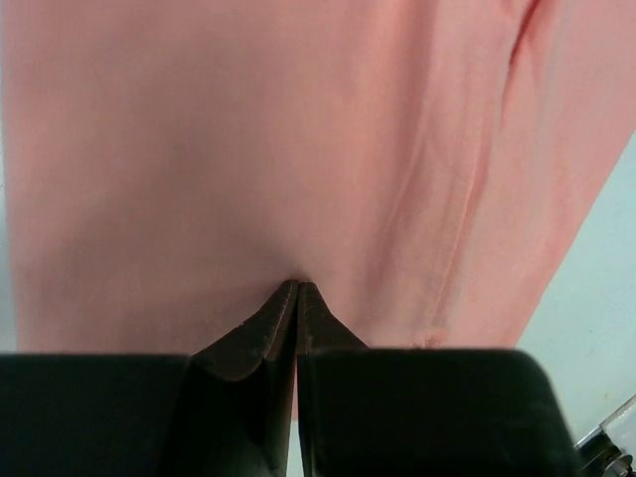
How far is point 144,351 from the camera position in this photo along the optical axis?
0.143 m

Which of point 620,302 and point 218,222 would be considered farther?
point 620,302

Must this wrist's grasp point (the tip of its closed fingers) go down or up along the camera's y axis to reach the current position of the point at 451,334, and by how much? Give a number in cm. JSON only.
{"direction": "down", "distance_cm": 2.7}

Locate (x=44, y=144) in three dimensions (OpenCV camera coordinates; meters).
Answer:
(-0.076, -0.028, 0.108)

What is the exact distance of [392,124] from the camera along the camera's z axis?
0.135 metres

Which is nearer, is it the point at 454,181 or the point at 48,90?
the point at 48,90

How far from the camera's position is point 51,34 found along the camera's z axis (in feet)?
0.322

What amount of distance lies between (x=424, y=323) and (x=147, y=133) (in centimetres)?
13.9

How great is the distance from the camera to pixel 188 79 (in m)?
0.111

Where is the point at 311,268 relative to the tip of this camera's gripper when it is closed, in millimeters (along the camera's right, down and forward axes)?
(5, -8, 0)

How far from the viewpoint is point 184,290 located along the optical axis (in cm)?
13.8

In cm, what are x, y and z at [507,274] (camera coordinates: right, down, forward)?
(9.2, 1.4, 18.4)

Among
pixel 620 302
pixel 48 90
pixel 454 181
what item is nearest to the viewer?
pixel 48 90

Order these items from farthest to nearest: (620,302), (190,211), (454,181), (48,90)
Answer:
(620,302)
(454,181)
(190,211)
(48,90)

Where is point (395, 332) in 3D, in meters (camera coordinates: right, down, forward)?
(0.037, 0.040, 0.176)

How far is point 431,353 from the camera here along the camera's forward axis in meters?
0.034

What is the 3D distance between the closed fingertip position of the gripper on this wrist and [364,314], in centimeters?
3.5

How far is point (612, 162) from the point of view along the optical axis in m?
0.174

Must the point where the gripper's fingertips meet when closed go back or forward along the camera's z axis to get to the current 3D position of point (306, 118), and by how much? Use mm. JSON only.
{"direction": "back", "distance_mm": 24}

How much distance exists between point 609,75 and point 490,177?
0.062 meters

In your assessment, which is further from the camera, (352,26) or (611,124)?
(611,124)

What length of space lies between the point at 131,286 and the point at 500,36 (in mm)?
154

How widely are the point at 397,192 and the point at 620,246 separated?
141mm

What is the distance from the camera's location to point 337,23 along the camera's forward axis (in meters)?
0.117

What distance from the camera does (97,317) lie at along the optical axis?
13.3 cm

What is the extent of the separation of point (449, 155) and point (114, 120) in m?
0.114
